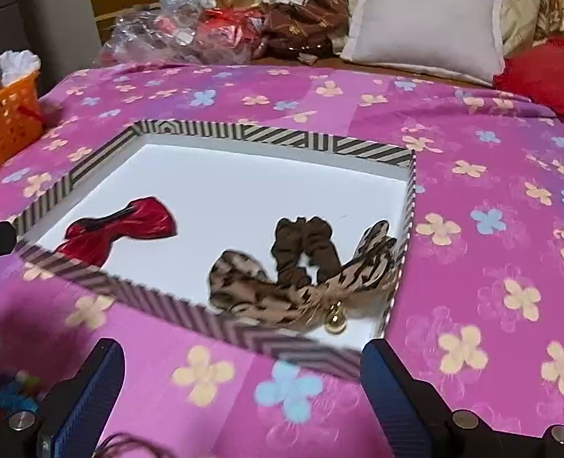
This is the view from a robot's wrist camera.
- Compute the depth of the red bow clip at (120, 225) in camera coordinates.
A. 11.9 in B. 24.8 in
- A
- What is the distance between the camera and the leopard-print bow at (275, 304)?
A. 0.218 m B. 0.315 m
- A
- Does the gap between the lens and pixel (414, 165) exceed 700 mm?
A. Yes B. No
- B
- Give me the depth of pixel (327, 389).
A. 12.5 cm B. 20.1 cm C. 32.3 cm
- B
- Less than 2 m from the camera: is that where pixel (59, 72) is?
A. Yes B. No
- A
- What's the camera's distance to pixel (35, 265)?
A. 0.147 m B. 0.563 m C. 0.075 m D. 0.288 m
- D
